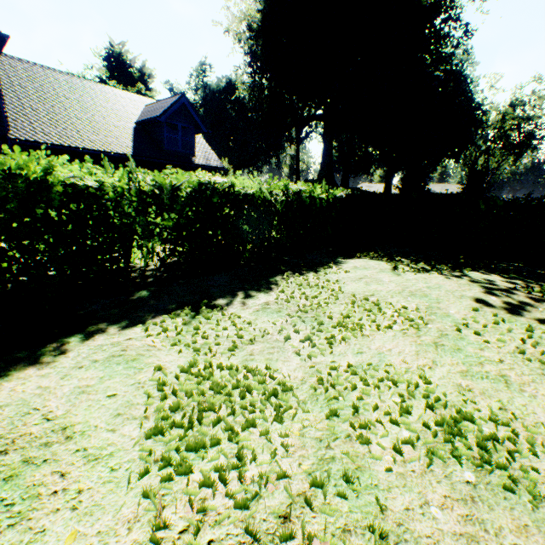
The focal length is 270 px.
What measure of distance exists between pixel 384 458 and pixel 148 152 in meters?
16.6

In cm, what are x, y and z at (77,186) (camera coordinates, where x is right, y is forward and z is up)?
(-329, 460, 146)

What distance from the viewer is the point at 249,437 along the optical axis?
232 centimetres

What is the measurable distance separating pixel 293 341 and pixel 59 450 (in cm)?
289

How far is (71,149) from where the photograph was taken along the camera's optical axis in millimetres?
11742

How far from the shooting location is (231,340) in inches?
158

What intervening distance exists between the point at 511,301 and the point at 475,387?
12.7 feet

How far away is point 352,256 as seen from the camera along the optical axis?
9.56 m

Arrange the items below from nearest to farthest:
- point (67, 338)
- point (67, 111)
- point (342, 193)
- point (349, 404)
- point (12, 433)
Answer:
point (12, 433), point (349, 404), point (67, 338), point (342, 193), point (67, 111)

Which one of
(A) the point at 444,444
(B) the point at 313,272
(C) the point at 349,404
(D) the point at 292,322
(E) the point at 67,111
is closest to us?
(A) the point at 444,444

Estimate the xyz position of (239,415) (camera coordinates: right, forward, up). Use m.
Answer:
(-0.31, 2.57, -1.36)

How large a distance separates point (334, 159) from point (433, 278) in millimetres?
52430

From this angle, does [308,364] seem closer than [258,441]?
No

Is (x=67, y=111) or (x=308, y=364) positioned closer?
(x=308, y=364)

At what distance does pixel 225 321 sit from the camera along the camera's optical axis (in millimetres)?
4438

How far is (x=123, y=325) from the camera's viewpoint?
3.96 meters

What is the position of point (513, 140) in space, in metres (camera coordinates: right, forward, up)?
(46.38, 52.53, 25.53)

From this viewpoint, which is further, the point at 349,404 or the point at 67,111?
the point at 67,111

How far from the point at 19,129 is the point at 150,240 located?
10.5 m

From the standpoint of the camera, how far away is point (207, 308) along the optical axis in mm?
4797

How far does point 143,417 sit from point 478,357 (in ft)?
13.8

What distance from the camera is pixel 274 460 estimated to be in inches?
83.7

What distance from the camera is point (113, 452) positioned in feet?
6.81
